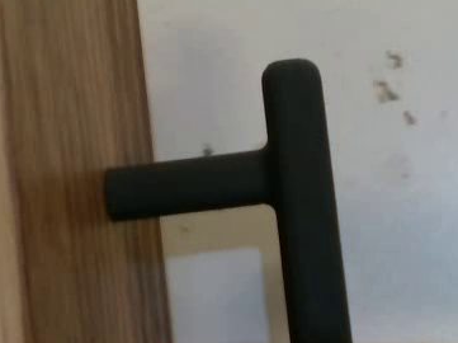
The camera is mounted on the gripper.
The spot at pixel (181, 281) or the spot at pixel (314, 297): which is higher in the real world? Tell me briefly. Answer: It's the spot at pixel (314, 297).
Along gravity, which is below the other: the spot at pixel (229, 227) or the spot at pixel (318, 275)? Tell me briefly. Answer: The spot at pixel (229, 227) is lower.
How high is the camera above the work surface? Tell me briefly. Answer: The camera is at 250 millimeters.
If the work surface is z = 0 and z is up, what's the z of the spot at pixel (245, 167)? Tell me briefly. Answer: Its height is 72 millimeters.
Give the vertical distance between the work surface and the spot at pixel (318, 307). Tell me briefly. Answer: It's 78 millimeters up.
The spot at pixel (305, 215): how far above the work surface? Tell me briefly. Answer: It's 79 millimeters up.
